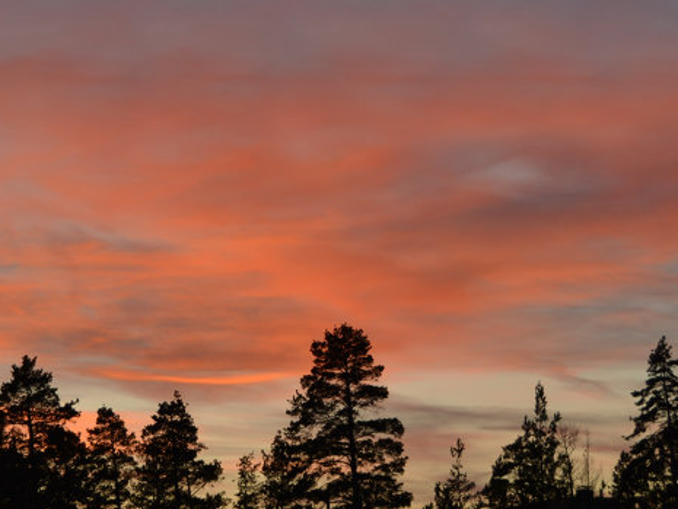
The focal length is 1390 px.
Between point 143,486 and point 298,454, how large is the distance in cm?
1212

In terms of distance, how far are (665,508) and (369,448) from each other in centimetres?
1892

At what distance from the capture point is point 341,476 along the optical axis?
233 ft

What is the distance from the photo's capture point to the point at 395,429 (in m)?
71.6

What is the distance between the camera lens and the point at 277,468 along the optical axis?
233 feet

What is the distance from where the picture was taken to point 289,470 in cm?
7109

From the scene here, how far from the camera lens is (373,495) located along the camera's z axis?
70.5 m

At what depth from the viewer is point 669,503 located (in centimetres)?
7863

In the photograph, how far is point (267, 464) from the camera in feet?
239

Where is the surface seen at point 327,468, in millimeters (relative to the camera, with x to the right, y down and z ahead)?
(-640, 10875, 70977)

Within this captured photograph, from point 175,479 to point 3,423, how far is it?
10.8 m

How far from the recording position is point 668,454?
79.1 m

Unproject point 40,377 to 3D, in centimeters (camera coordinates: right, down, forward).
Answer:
(-1585, 652, 7258)

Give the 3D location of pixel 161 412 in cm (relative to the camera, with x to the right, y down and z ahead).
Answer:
(-1008, 893, 7816)

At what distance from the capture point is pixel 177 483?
7760 cm
